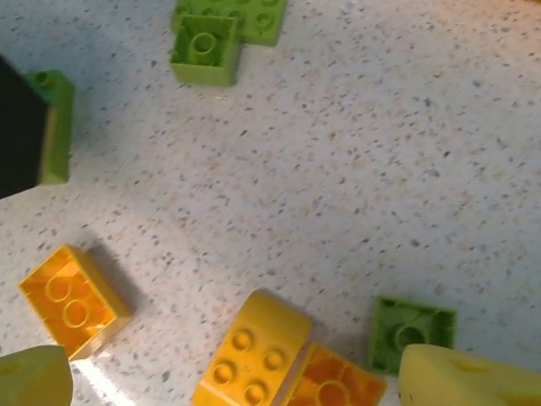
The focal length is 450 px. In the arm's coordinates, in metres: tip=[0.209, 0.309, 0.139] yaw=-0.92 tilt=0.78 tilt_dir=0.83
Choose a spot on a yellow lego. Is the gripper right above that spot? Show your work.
Yellow lego: pixel (242, 380)
Going straight down, the gripper lands at: (275, 354)
Error right in the picture ≈ -0.014 m
Error up in the picture ≈ -0.010 m
Picture right, in the arm's axes = (cos(yaw), sin(yaw)) = (cos(-0.92), sin(-0.92)) = (0.606, -0.796)
Picture up, in the arm's axes = (-sin(yaw), cos(yaw)) = (0.796, 0.606)
Move = error right × picture right + error up × picture up = -0.014 × (0.606, -0.796) + (-0.010) × (0.796, 0.606) = (-0.016, 0.005) m
Goal = tip + move = (0.209, 0.309) + (-0.016, 0.005) = (0.193, 0.314) m
Distance to move = √((-0.016)² + 0.005²) = 0.017 m
Lined up (within 0.02 m)? 0.017 < 0.02, so yes
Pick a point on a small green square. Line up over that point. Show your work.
Small green square: pixel (403, 323)
Going straight down, the gripper lands at: (275, 354)
Error right in the picture ≈ 0.055 m
Error up in the picture ≈ 0.012 m
Picture right, in the arm's axes = (cos(yaw), sin(yaw)) = (cos(-0.92), sin(-0.92)) = (0.606, -0.796)
Picture up, in the arm's axes = (-sin(yaw), cos(yaw)) = (0.796, 0.606)
Move = error right × picture right + error up × picture up = 0.055 × (0.606, -0.796) + 0.012 × (0.796, 0.606) = (0.043, -0.037) m
Goal = tip + move = (0.209, 0.309) + (0.043, -0.037) = (0.252, 0.272) m
Distance to move = √(0.043² + (-0.037)²) = 0.057 m
Lined up already (within 0.02 m)? 0.057 ≥ 0.02, so no
